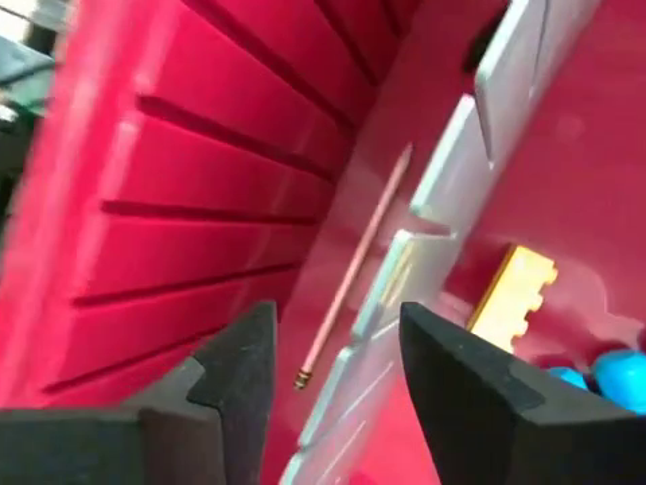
Trading the positions of the orange block located at 514,288 and the blue block located at 642,371, which of them, the blue block located at 642,371 or the orange block located at 514,288, moves to the right? Answer in JSON.
Answer:
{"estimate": "the orange block"}
Should the camera pan right to bring the orange block located at 514,288 to the centre of the shot? Answer in JSON.
Answer:
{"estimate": "yes"}
Suppose the image were accidentally flipped horizontally. Would the thin pen-like stick located at 357,257 then show up to the right or left of the blue block located at 642,371? Answer in JSON.
Answer:
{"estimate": "right"}
